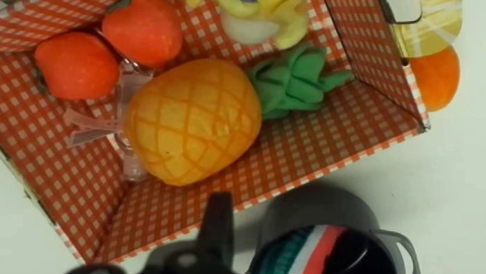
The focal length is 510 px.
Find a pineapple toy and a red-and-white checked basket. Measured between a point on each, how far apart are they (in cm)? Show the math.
Pineapple toy: pixel (197, 120), depth ≈ 32.8 cm
Red-and-white checked basket: pixel (349, 128), depth ≈ 35.1 cm
Difference across the image ≈ 10.3 cm
Depth difference = 35.1 - 32.8 = 2.3 cm
Straight-line distance = sqrt(difference across the image^2 + depth difference^2) = sqrt(10.3^2 + 2.3^2) = 10.6 cm
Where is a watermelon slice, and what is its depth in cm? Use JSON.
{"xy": [300, 259], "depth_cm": 36.8}
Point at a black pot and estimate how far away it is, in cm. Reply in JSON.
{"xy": [317, 206], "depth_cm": 39.5}
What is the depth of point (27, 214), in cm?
45.7
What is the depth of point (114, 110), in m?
0.41
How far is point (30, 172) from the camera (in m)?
0.34
